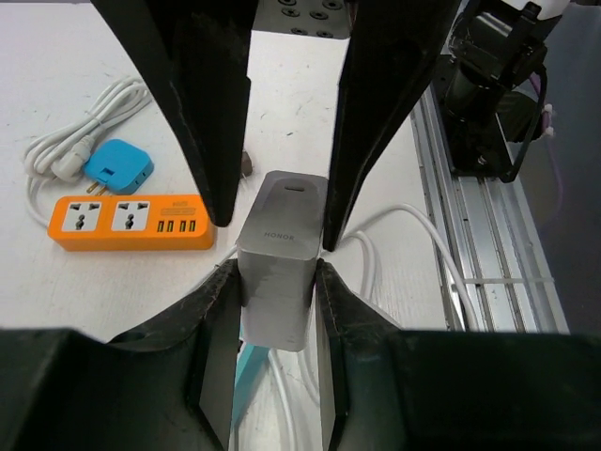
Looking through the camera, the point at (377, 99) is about 3.6 inches away.
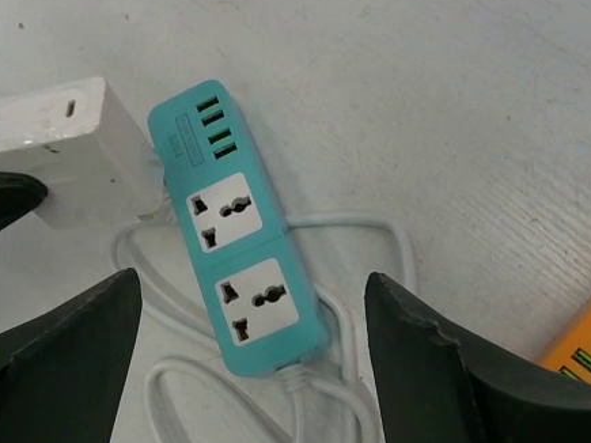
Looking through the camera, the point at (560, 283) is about 9.7 inches away.
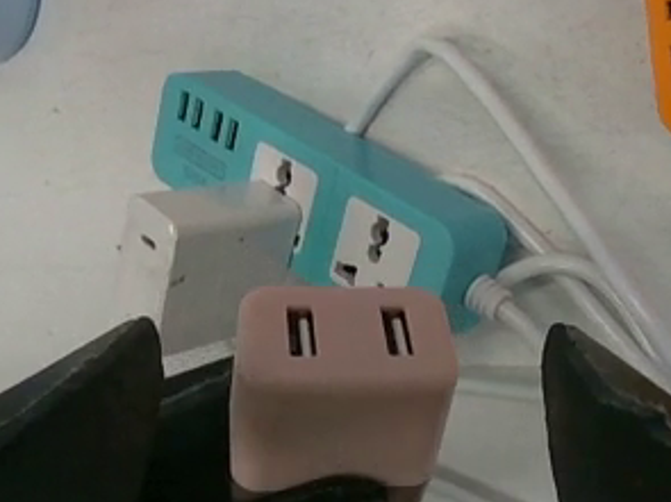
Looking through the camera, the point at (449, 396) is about 6.4 inches away.
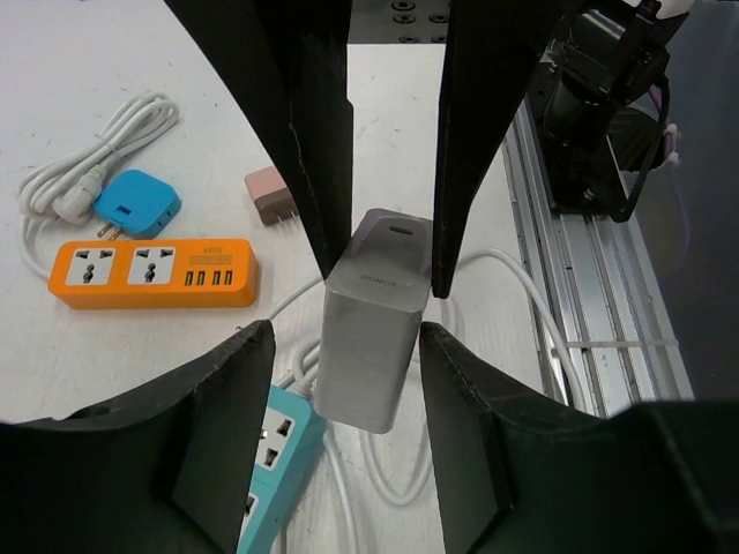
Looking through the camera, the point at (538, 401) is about 3.2 inches away.
